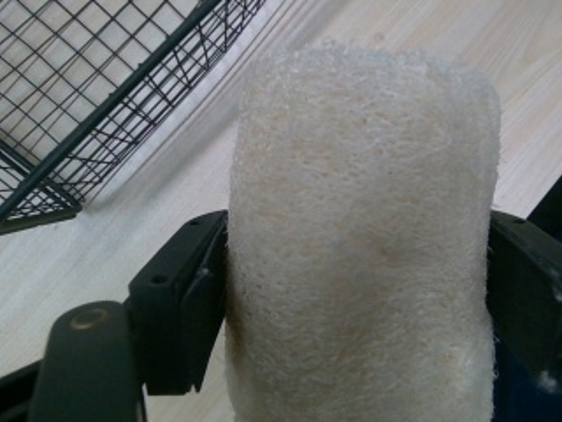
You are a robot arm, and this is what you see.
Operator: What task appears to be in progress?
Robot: The gripper appears to be grasping and moving an object.
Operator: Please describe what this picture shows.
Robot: A black robotic gripper holds a pale, fibrous, sponge-like object above a light wood-grain surface, with part of a dark wire basket at the upper left.
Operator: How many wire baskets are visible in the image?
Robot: One wire basket.
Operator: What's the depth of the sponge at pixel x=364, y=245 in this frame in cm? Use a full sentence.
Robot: The sponge at pixel x=364, y=245 sits 7.0 cm from the camera.
